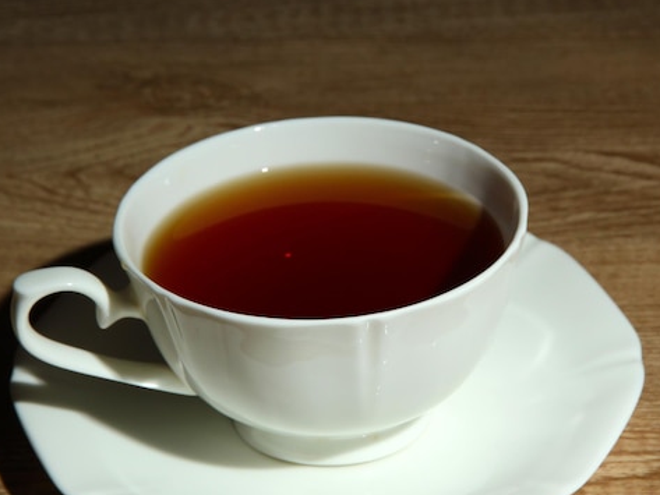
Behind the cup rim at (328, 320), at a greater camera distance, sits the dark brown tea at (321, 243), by seven centimetres.
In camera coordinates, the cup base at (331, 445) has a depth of thirty-nine centimetres.
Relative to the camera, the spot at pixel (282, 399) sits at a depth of thirty-seven centimetres.
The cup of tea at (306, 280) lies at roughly forty centimetres from the camera.
